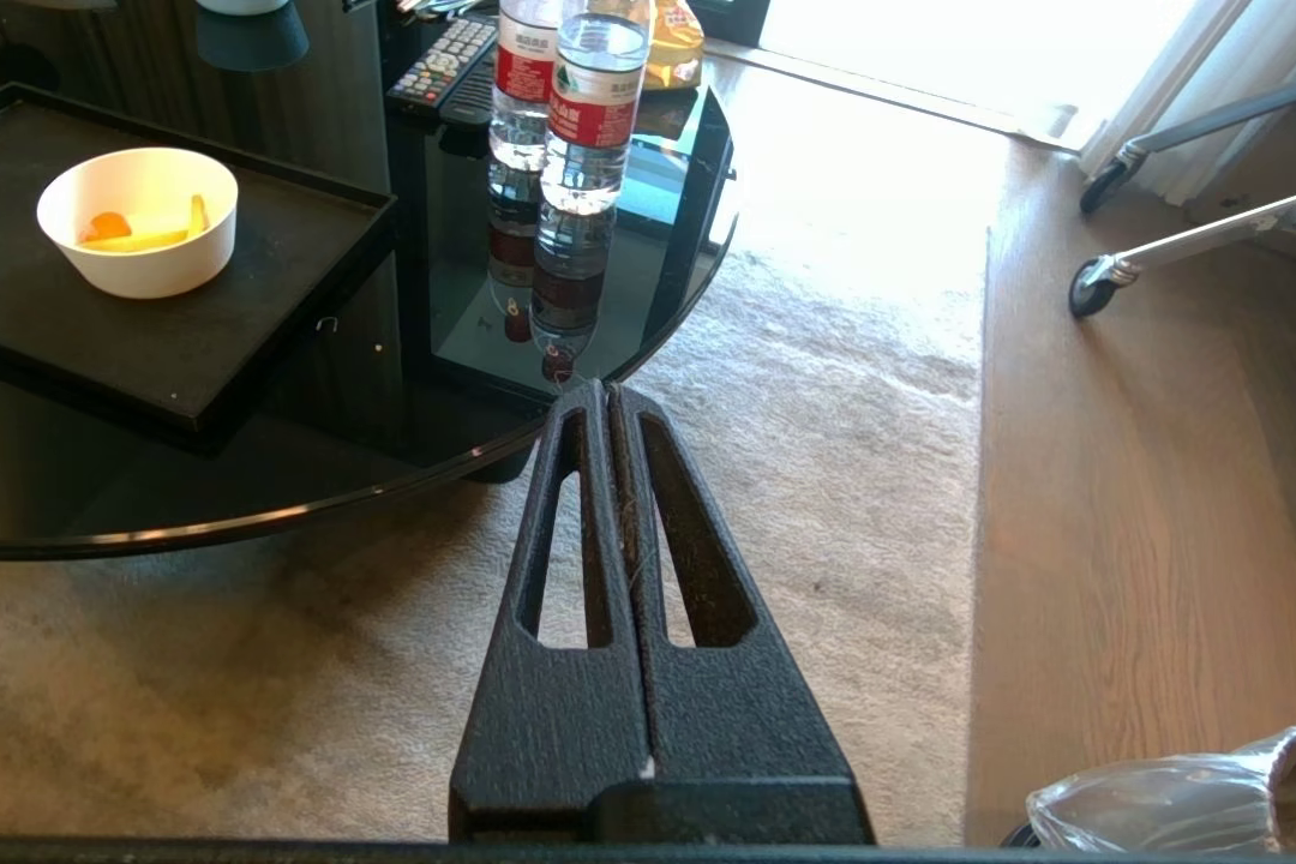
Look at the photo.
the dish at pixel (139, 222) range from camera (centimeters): 53.9
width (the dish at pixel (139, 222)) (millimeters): 119
